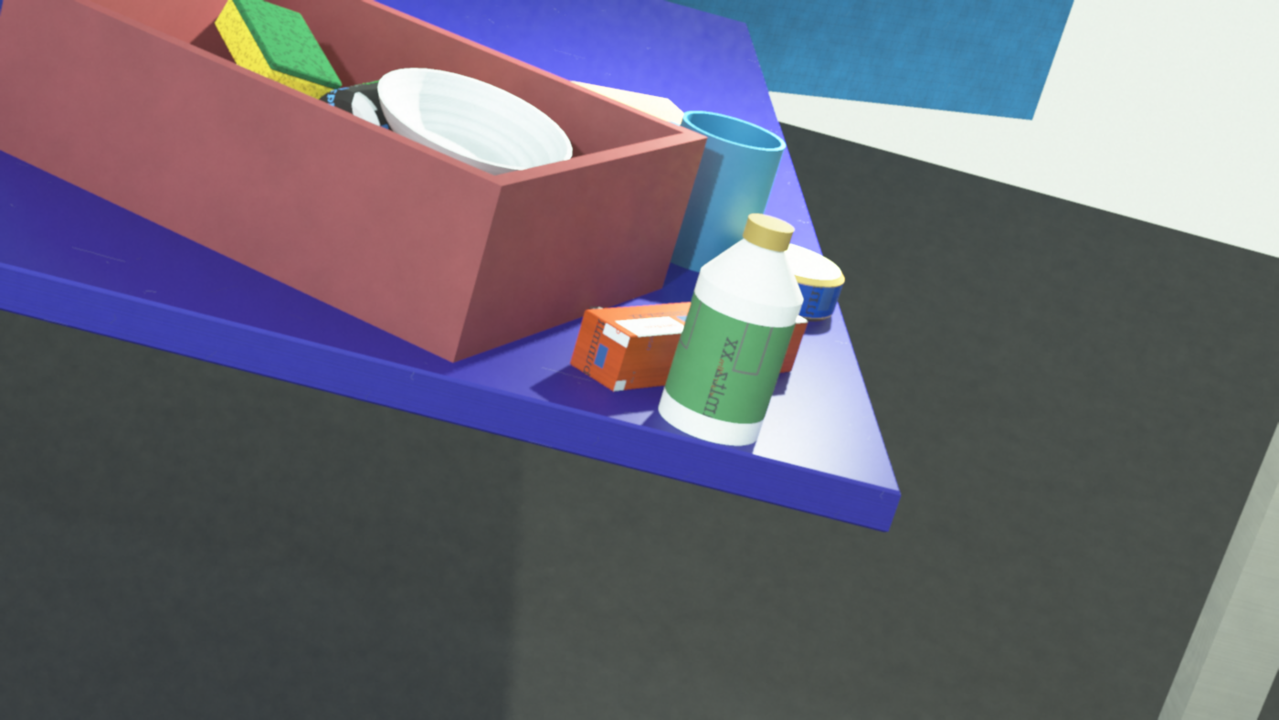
### What distance is there between pixel (299, 89) and the bottle located at (734, 338)? Answer in m. No need to be exact.
0.4

### Looking at this photo, what's the depth of the bowl located at (470, 121)? Answer in m. No need to be exact.
1.7

### depth check: the bottle located at (734, 338) vs pixel (677, 98), which is farther
pixel (677, 98)

### What's the z-distance of pixel (211, 48) from the camera? Answer in m. No need to be exact.
1.8

### Give me the difference in range between pixel (220, 50) and pixel (499, 323), the first being farther. Answer in m. No need to be exact.
0.3

### Estimate, in the real 3D scene, the distance from the sponge located at (276, 46) to pixel (509, 159). Answer in m. No need to be exact.
0.2

### The sponge located at (276, 46) is less than 3.5 m from camera, true? Yes or no?
yes

